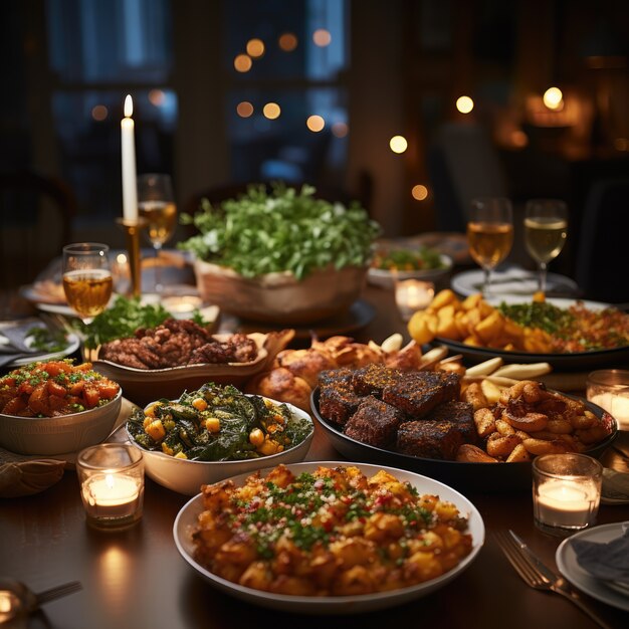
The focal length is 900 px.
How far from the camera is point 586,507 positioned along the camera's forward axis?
1.31 metres

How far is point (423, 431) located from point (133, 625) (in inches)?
22.4

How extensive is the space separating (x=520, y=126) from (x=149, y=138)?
298 centimetres

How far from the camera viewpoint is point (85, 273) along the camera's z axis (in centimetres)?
196

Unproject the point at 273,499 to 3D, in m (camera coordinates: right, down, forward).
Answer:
(-0.06, 0.26, 1.26)

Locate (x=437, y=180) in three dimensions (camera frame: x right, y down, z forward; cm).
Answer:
(69, -75, 504)

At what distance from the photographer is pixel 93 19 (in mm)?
7164

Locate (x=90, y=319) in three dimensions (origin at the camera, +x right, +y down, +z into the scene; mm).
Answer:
(-508, 10, 2051)

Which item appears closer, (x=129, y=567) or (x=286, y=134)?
(x=129, y=567)

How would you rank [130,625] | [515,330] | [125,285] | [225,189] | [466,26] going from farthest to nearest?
[466,26] > [225,189] > [125,285] > [515,330] > [130,625]

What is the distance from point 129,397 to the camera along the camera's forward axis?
1.82m

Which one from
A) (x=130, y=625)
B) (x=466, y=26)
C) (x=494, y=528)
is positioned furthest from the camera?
(x=466, y=26)

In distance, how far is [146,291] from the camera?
2.62m

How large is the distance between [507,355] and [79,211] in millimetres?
6271

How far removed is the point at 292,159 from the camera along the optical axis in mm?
7680

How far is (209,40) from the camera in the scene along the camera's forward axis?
23.4 ft

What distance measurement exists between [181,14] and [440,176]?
3.09 m

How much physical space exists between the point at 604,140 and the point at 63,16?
436cm

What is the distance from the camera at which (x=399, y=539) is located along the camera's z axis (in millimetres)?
1158

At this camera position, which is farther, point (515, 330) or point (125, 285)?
point (125, 285)

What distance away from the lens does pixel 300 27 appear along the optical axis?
7.34m

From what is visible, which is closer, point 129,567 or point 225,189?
point 129,567

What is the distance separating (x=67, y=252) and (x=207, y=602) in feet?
3.37
